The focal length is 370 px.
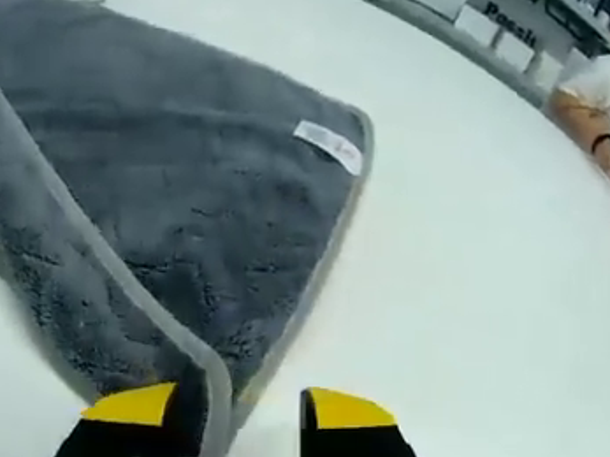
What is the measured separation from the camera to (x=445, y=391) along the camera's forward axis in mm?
172

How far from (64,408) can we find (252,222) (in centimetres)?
12.2

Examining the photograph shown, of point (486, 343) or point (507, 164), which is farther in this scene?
point (507, 164)

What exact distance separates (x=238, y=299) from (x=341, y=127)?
0.176m

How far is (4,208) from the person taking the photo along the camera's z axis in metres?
0.121

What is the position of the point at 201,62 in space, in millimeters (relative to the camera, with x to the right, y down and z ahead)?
(-81, -139, 278)

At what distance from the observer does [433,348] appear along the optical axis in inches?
7.32

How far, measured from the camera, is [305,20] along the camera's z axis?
0.486 meters

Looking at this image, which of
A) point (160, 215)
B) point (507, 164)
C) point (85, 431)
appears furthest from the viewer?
point (507, 164)

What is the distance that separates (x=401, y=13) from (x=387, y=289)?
88.46 inches

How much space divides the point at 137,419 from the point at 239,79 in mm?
263

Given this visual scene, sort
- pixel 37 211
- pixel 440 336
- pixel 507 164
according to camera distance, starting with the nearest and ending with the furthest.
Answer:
pixel 37 211
pixel 440 336
pixel 507 164

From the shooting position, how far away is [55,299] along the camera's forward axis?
114 millimetres

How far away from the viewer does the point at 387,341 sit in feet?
0.582

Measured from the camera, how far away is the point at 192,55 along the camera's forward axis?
284mm

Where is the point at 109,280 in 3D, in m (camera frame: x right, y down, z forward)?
(-0.073, 0.020, 0.127)

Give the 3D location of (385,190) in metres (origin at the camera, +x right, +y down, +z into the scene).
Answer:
(0.058, -0.026, 0.260)

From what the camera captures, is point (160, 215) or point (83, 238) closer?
point (83, 238)

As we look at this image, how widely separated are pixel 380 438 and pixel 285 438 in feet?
0.202

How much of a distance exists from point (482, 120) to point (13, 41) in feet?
1.883

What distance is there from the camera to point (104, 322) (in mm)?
116

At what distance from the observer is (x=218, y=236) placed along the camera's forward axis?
17.1 centimetres

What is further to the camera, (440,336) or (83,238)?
(440,336)
